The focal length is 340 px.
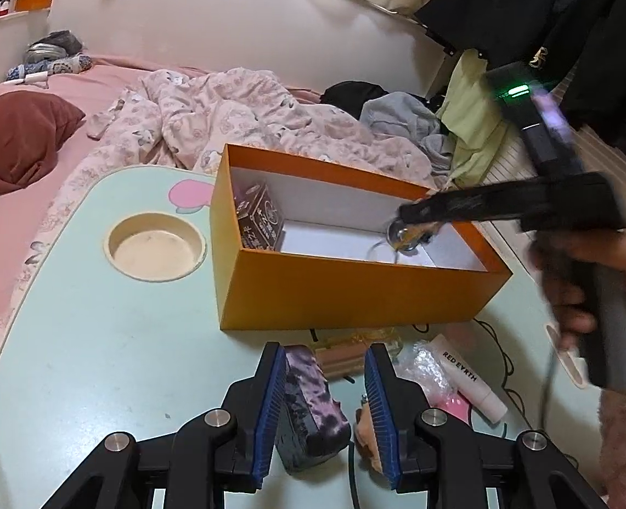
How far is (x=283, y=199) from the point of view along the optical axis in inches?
11.55

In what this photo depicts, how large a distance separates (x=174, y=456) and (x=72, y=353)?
13.5 cm

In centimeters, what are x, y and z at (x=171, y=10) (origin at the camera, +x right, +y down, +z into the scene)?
(-58.9, -101.7, 103.8)

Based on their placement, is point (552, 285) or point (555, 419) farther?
point (555, 419)

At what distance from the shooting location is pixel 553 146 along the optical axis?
5.83 inches

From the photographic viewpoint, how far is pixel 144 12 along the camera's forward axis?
39.77 inches

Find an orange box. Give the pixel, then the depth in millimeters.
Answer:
(352, 285), 198 millimeters

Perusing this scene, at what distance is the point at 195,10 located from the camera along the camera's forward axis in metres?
1.06

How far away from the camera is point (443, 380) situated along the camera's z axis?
192mm

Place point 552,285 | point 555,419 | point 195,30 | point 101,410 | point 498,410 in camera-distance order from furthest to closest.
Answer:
point 195,30, point 555,419, point 498,410, point 552,285, point 101,410

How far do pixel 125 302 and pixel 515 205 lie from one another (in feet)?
0.77

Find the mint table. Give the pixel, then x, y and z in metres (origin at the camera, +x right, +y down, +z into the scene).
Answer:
(105, 340), at (-0.119, 0.048, 0.162)

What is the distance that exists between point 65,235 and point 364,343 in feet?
0.76

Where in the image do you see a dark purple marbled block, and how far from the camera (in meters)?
(314, 411), 0.137 meters

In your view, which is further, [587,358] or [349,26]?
[349,26]

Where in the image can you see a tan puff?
(366, 428)

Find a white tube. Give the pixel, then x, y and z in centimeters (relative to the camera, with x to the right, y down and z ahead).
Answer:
[467,378], at (11.4, 9.1, 21.8)

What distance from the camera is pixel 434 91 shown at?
139.6 centimetres

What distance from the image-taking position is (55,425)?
0.11 metres

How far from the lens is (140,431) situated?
134 mm

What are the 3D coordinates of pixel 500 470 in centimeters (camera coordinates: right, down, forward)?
(4.4, 5.0, 5.7)

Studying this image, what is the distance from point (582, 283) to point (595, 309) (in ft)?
0.06
